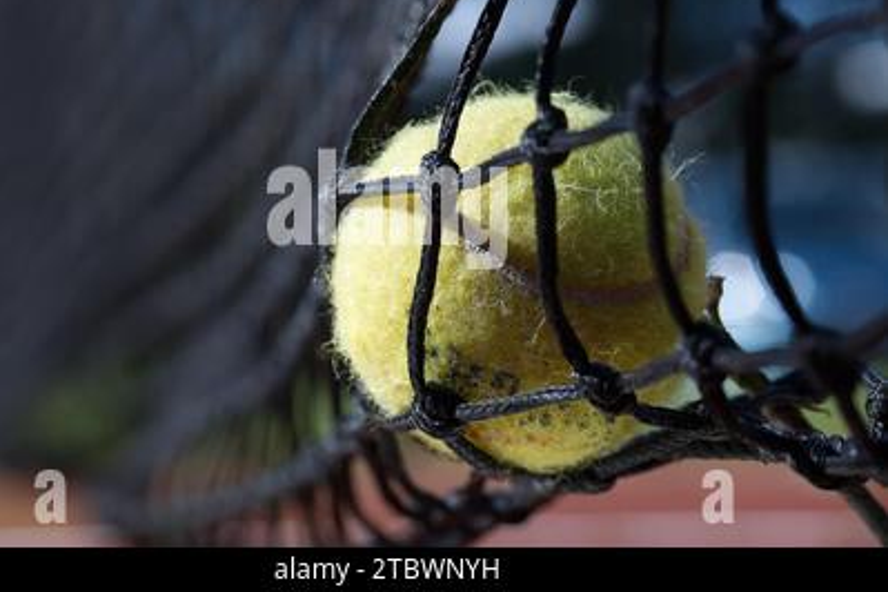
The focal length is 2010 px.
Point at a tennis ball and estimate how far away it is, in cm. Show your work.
Pixel: (501, 306)
Opposite edges: (332, 292), (702, 279)
Size in pixels = √((702 − 332)² + (292 − 279)²) = 370 px
Actual size ≈ 6.8 cm
Depth = focal length × actual size ÷ size in pixels = 2010 × 6.8 ÷ 370 = 36.9 cm
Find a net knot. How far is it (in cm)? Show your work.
Pixel: (650, 114)
Opposite edges: (644, 83), (659, 152)
Size in pixels = √((659 − 644)² + (152 − 83)²) = 71 px
Actual size ≈ 1.1 cm
Depth = focal length × actual size ÷ size in pixels = 2010 × 1.1 ÷ 71 = 31.1 cm
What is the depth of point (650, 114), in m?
0.31
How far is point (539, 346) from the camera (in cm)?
36.7
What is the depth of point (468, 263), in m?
0.37
